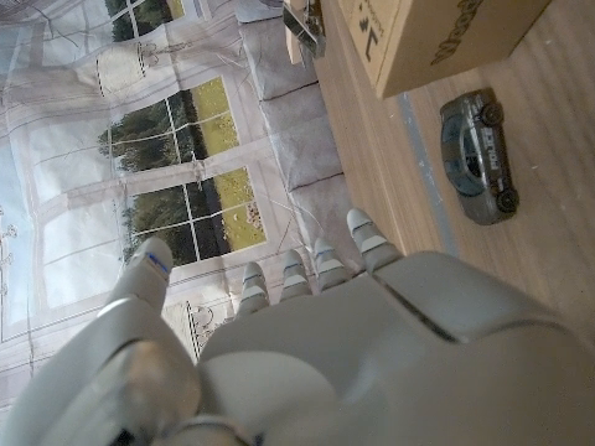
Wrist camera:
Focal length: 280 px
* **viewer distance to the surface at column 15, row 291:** 46 centimeters
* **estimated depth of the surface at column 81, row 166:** 48 centimeters
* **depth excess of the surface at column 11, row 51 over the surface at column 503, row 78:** 41 centimeters
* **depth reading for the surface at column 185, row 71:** 57 centimeters
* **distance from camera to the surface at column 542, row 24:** 14 centimeters
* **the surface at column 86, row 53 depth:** 59 centimeters
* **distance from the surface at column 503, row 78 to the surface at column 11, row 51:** 95 centimeters
